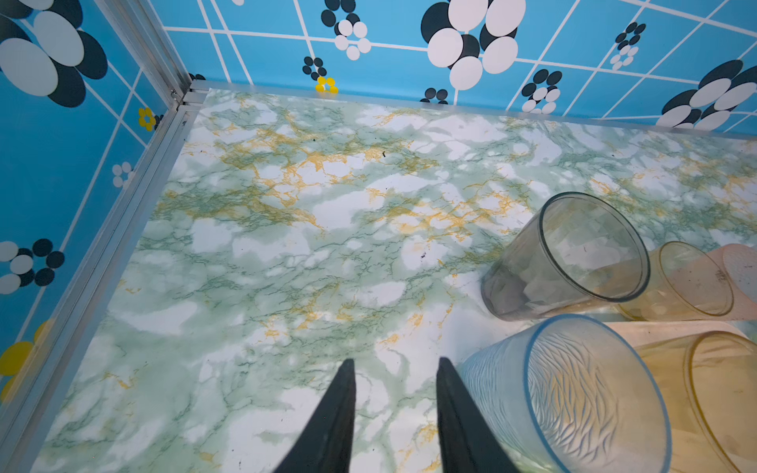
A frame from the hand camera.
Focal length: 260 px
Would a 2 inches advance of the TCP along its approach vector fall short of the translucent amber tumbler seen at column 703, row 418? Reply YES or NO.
NO

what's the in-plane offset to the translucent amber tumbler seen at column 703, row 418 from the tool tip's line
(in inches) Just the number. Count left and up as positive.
(-6.7, -2.8)

